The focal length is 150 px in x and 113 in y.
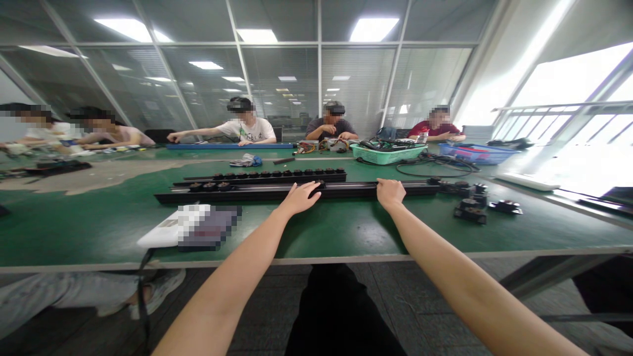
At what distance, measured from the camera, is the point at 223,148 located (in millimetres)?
1353

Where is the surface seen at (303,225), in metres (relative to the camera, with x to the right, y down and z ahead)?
(-0.035, 0.131, 0.363)

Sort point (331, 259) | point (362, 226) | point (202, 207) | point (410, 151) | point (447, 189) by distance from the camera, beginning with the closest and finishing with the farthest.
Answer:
1. point (331, 259)
2. point (362, 226)
3. point (202, 207)
4. point (447, 189)
5. point (410, 151)

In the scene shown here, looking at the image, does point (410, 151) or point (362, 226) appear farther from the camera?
point (410, 151)

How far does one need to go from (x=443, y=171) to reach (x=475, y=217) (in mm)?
484

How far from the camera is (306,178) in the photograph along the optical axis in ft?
1.986

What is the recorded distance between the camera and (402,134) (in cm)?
239.1

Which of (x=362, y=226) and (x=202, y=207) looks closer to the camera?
(x=362, y=226)

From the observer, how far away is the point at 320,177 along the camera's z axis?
0.613 metres

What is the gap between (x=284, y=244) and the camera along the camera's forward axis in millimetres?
311

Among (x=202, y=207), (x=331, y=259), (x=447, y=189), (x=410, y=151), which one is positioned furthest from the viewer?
(x=410, y=151)

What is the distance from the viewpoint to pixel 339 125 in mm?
1725

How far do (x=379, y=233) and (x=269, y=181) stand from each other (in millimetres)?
433

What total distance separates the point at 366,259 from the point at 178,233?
0.360 m

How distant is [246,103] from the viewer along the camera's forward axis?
144.9cm

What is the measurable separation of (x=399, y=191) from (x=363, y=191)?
0.458 ft

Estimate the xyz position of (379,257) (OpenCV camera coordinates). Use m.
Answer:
(0.112, 0.182, 0.285)

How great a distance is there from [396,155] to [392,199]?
618 mm

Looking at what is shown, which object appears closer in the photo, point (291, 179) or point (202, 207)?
point (202, 207)

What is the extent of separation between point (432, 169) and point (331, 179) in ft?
1.855

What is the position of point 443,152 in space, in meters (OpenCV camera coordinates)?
(0.818, -0.267, 1.011)

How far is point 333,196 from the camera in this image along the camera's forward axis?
1.606 ft

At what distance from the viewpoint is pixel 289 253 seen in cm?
29.4
